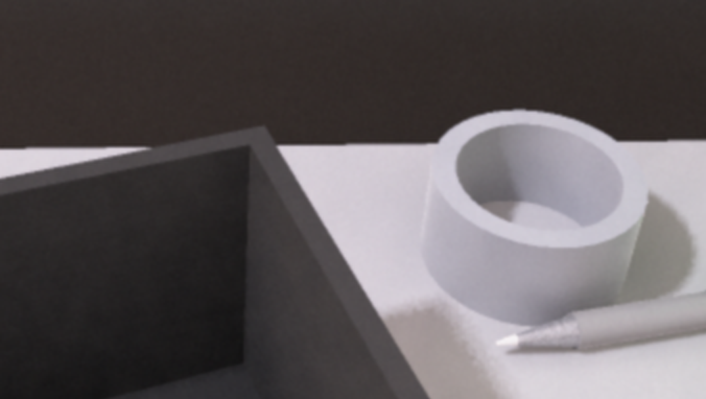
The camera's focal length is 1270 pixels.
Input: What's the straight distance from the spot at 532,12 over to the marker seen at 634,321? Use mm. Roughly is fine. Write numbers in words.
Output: Two hundred fifty-two millimetres
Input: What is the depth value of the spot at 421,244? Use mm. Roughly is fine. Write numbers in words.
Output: Six hundred five millimetres
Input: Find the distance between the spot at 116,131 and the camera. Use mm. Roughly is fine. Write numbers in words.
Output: Seven hundred seventy-two millimetres
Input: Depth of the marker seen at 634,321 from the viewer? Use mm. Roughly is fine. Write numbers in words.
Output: Five hundred fifty-nine millimetres
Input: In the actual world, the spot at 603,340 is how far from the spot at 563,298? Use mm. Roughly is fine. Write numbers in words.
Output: Twenty-five millimetres
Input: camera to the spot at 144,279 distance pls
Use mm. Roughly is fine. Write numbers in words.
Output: Four hundred eighty-three millimetres
